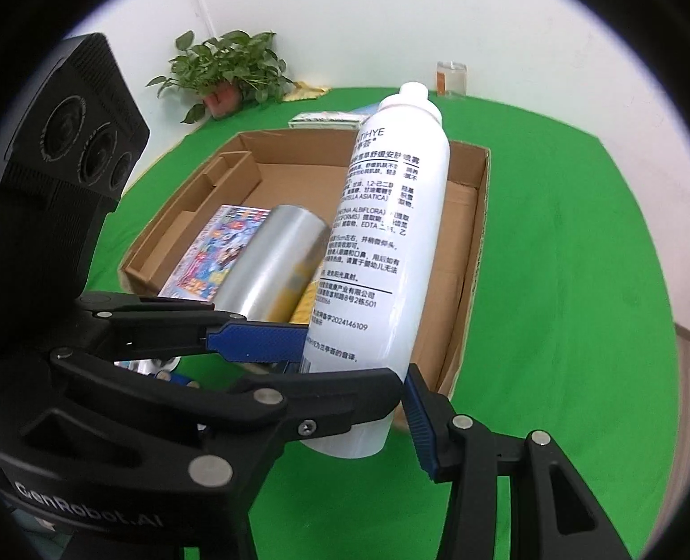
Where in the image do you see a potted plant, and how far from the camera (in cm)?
(223, 75), 63.1 cm

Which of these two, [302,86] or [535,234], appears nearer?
[535,234]

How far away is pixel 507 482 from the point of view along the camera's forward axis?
159mm

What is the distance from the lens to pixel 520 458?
0.193 ft

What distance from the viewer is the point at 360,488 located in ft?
0.611

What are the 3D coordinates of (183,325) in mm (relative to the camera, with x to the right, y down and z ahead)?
(-77, 21, 114)

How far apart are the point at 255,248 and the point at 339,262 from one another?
154mm

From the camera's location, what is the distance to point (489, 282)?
277 millimetres

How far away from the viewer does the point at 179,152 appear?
72.5cm

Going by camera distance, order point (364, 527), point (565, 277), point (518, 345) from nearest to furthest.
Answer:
1. point (364, 527)
2. point (518, 345)
3. point (565, 277)

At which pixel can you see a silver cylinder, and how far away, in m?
(273,263), 0.233 m

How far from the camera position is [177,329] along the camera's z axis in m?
0.112

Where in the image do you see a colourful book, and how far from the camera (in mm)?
(223,249), 321 mm

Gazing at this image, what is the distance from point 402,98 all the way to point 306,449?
0.273m

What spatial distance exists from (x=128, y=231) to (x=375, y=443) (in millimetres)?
694

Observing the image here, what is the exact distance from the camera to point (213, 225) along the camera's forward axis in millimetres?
354

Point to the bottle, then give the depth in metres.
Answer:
(389, 235), 0.106 metres

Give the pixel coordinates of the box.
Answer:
(478, 218)

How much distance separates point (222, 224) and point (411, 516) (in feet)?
1.318

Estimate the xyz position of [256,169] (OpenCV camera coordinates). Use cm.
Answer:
(-15.2, -19.4, 43.5)

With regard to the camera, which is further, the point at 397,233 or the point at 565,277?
the point at 565,277

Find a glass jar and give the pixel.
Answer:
(451,77)

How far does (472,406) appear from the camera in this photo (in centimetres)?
21.0
